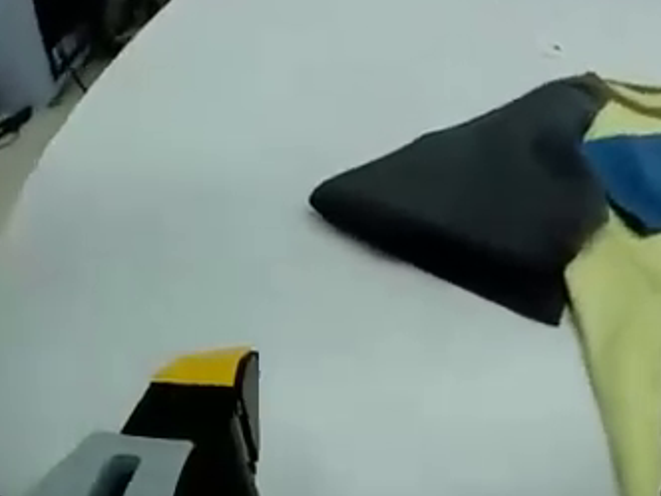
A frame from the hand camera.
camera to the shirt at (650, 224) distance pls
0.217 metres
Range to point (626, 82)?
0.335 metres
Determine whether point (482, 18) is positioned at a distance of less than 0.86 metres from the camera.
Yes
Is a big white table in the frame?
Yes
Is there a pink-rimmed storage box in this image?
No
